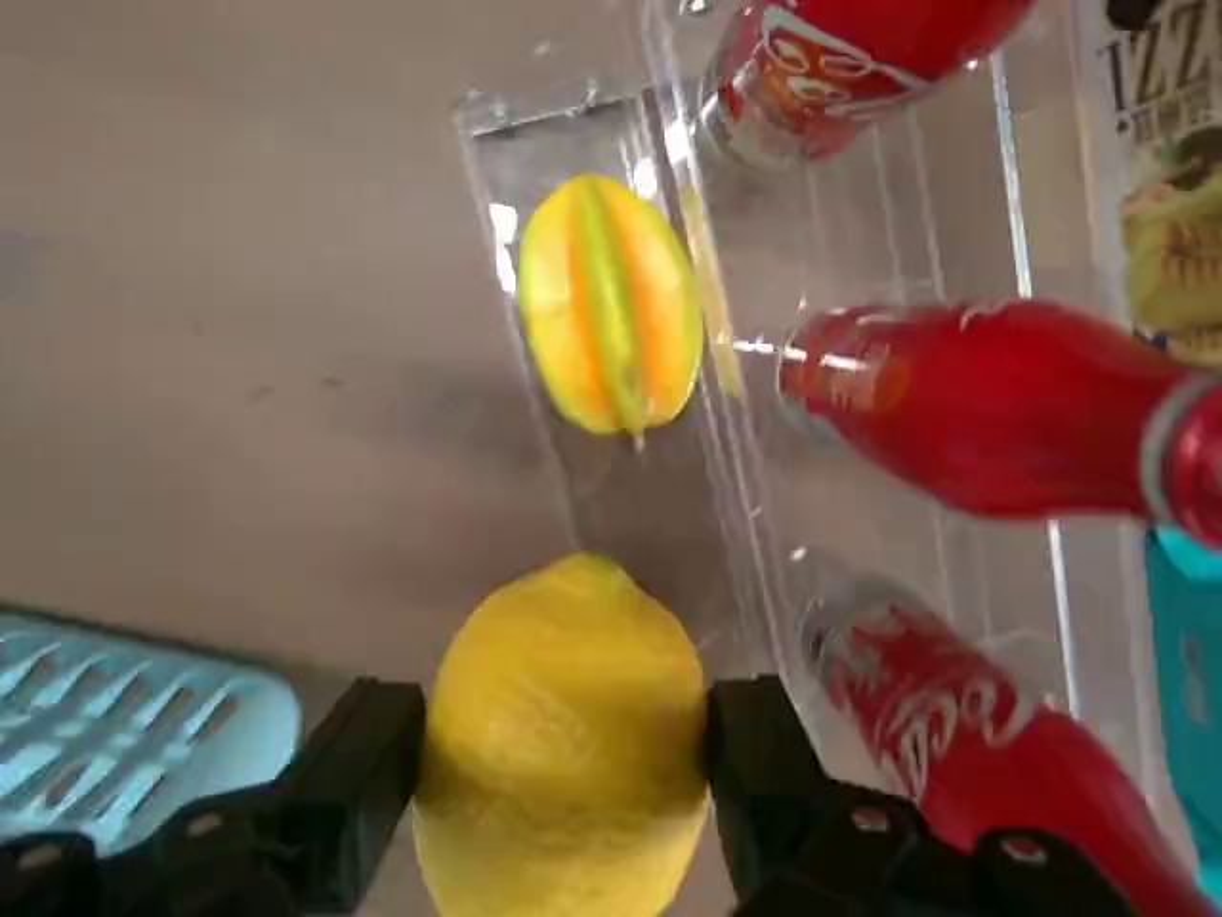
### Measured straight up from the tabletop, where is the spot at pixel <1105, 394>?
9.0 inches.

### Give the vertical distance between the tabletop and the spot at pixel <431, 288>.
0.0 inches.

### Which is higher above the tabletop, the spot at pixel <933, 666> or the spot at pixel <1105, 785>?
The spot at pixel <1105, 785>.

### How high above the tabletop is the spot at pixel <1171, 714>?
6.5 inches.

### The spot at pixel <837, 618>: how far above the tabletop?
3.9 inches.

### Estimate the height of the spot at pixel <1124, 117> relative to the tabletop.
6.7 inches.

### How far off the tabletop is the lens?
13.7 inches.

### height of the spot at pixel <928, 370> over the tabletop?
7.3 inches.

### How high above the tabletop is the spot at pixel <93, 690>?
0.0 inches.

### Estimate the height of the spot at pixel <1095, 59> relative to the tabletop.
6.4 inches.

